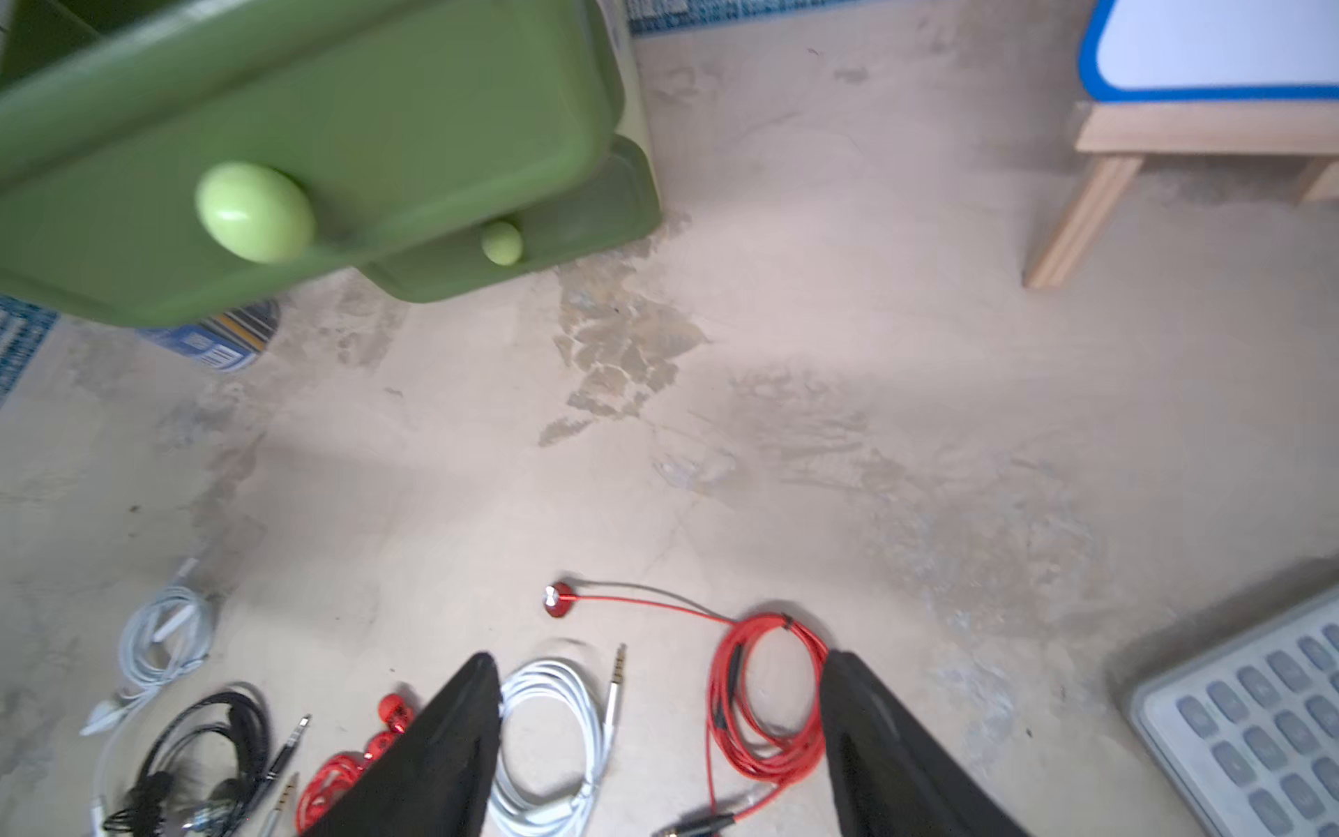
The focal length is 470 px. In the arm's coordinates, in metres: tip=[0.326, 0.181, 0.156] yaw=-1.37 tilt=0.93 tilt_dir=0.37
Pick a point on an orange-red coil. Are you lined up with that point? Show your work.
Orange-red coil: at (767, 696)
Where the gripper would land if lowered vertically: (732, 670)
Offset right in the picture ≈ 0.014 m
Offset up in the picture ≈ -0.010 m
Picture right, in the arm's axes = (cos(yaw), sin(yaw)) = (cos(-1.37), sin(-1.37)) = (0.199, -0.980)
Picture up, in the arm's axes = (-sin(yaw), cos(yaw)) = (0.980, 0.199)
Move = offset right × picture right + offset up × picture up = 0.014 × (0.199, -0.980) + (-0.010) × (0.980, 0.199) = (-0.007, -0.016) m
Target = tip + move = (0.326, 0.181) + (-0.007, -0.016) = (0.319, 0.165) m
Length of the move = √((-0.007)² + (-0.016)²) = 0.017 m
Lined up (within 0.02 m)? 0.017 < 0.02, so yes
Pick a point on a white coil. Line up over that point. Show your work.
White coil: at (559, 740)
Where the gripper would land if lowered vertically: (732, 670)
Offset right in the picture ≈ -0.087 m
Offset up in the picture ≈ -0.030 m
Picture right, in the arm's axes = (cos(yaw), sin(yaw)) = (cos(-1.37), sin(-1.37)) = (0.199, -0.980)
Picture up, in the arm's axes = (-sin(yaw), cos(yaw)) = (0.980, 0.199)
Move = offset right × picture right + offset up × picture up = -0.087 × (0.199, -0.980) + (-0.030) × (0.980, 0.199) = (-0.047, 0.079) m
Target = tip + move = (0.326, 0.181) + (-0.047, 0.079) = (0.279, 0.260) m
Length of the move = √((-0.047)² + 0.079²) = 0.092 m
Lined up before moving (within 0.02 m)? 0.092 ≥ 0.02, so no
